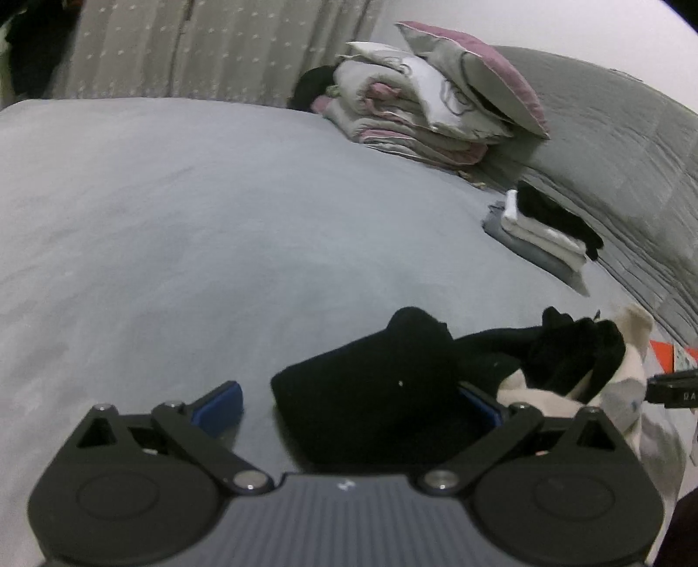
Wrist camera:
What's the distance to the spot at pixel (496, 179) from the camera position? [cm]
Looks like 96.2 centimeters.
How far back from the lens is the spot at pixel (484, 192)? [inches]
32.9 inches, roughly.
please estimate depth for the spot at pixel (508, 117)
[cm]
Approximately 80.0 centimeters.
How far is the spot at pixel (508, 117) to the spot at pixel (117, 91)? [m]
~2.192 meters
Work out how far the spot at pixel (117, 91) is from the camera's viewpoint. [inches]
The spot at pixel (117, 91) sits about 53.0 inches away.
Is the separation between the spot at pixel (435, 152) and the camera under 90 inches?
Yes.
